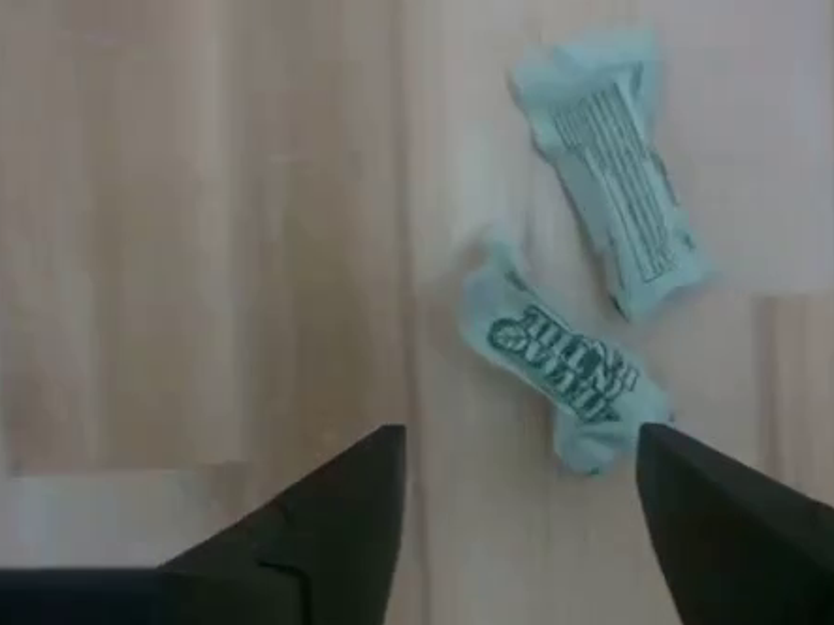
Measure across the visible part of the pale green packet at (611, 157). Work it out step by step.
Physical size ≈ 6.1 cm
Opposite edges: (577, 43), (656, 306)
Size in the image = √((656 − 577)² + (306 − 43)²) = 275 px
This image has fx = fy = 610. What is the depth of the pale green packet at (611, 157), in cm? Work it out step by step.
Distance from the camera = focal length × physical size ÷ size in the image = 610 × 6.1 ÷ 275 = 13.5 cm
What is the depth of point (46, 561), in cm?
12.6
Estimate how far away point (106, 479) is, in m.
0.127
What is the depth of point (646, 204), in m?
0.136
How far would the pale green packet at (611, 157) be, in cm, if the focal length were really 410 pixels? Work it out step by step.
Distance from the camera = focal length × physical size ÷ size in the image = 410 × 6.1 ÷ 275 = 9.1 cm
